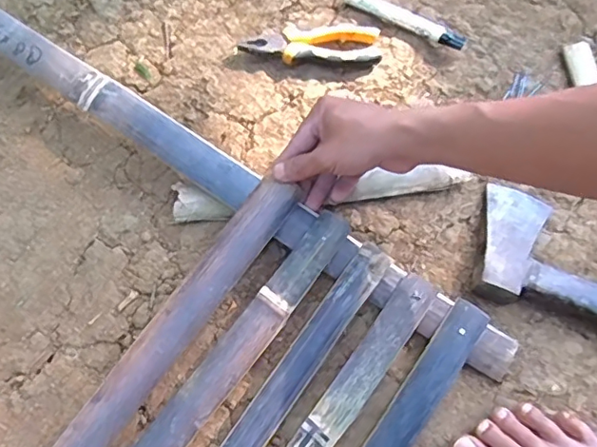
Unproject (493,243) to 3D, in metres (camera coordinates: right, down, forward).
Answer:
(0.188, 0.021, 0.564)

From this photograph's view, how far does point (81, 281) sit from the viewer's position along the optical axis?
532 mm

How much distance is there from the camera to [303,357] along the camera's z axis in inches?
19.37

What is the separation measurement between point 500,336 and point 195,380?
28.5cm

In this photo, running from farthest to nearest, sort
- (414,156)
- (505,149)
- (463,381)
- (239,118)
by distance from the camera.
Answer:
(239,118)
(463,381)
(414,156)
(505,149)

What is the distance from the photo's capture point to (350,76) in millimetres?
634

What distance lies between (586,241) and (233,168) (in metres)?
0.37

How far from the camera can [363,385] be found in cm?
49.8

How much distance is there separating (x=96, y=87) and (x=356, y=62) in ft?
0.93

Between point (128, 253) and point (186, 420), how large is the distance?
18.1 centimetres

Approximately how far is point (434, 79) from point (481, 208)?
15.5 centimetres

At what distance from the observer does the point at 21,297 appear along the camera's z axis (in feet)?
1.71

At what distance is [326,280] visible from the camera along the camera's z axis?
0.54 m

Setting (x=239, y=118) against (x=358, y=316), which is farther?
(x=239, y=118)

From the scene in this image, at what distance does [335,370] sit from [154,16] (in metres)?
0.45

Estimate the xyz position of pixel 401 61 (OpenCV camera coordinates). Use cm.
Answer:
(11.2, -18.1, 64.5)

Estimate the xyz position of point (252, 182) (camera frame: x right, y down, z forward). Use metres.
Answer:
(-0.048, -0.041, 0.551)

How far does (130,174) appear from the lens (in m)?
0.58

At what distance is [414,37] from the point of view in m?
0.65

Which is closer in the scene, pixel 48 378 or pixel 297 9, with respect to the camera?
pixel 48 378

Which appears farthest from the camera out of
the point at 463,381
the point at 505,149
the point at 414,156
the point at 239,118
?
the point at 239,118

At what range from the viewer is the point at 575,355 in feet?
1.80
